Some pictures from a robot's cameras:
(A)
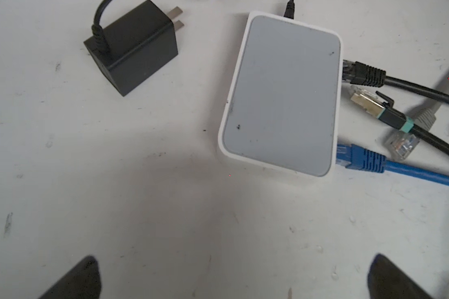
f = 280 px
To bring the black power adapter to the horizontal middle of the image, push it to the right.
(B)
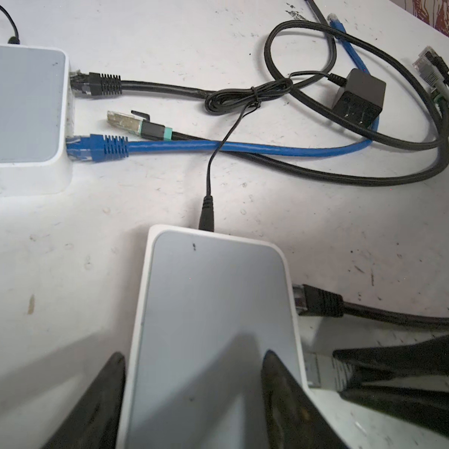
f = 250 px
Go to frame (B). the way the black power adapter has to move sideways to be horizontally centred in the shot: left.
